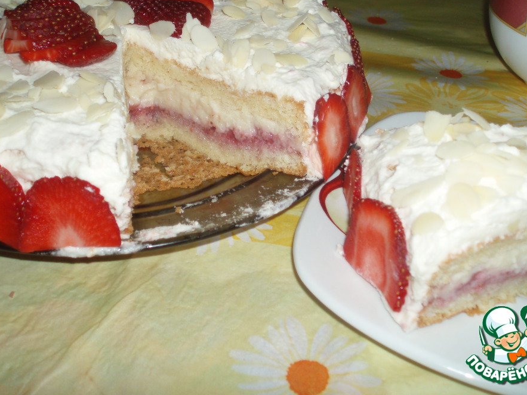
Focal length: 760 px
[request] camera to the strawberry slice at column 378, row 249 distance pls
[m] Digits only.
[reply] 0.277
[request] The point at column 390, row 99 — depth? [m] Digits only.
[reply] 0.409
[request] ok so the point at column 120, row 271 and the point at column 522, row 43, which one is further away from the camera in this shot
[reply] point at column 522, row 43
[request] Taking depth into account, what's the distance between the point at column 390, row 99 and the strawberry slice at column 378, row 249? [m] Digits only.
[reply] 0.151
